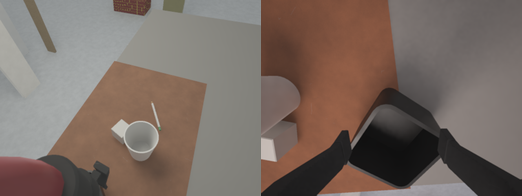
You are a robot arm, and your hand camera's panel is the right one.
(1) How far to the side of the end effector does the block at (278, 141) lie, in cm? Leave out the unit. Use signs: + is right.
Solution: -17.3
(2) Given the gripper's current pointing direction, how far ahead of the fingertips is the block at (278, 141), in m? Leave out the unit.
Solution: 0.047
